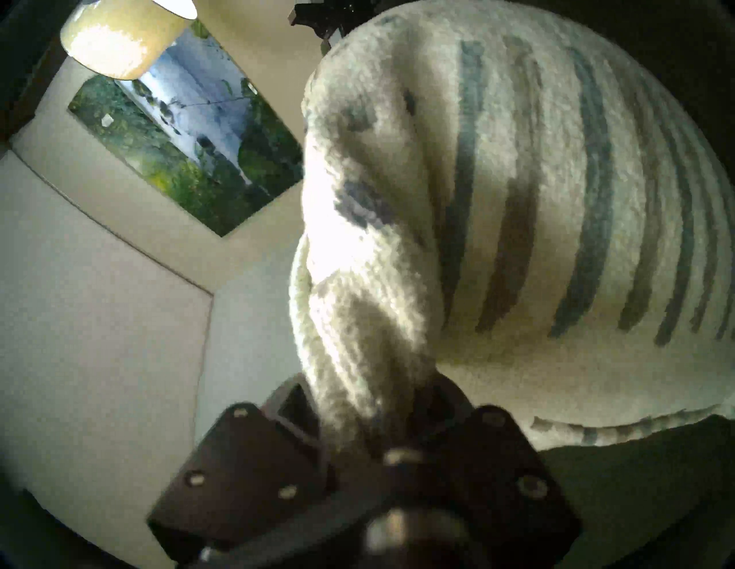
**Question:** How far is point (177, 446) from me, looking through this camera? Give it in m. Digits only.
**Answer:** 1.331

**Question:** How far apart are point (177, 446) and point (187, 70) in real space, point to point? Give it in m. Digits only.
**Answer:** 1.920

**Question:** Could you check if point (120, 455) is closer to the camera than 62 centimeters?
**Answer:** no

